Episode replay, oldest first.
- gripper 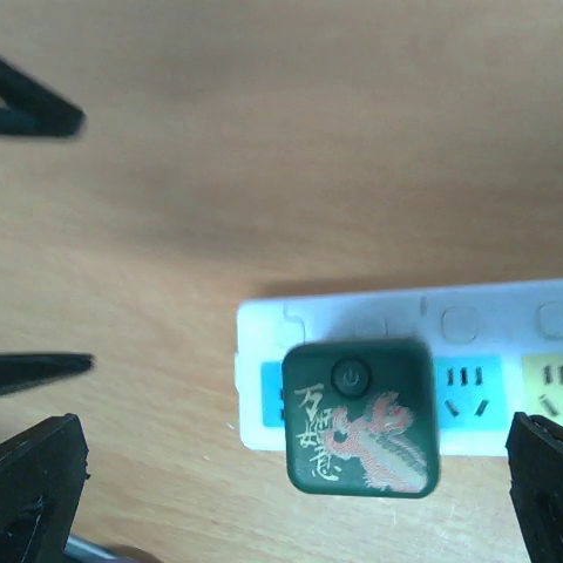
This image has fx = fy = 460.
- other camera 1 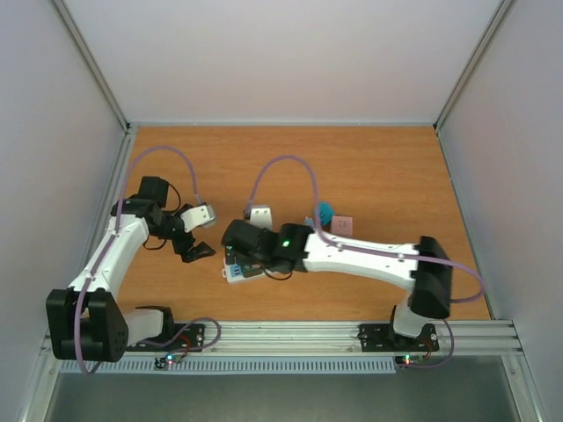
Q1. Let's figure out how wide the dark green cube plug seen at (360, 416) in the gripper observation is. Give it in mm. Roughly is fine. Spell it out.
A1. Fifty-six millimetres

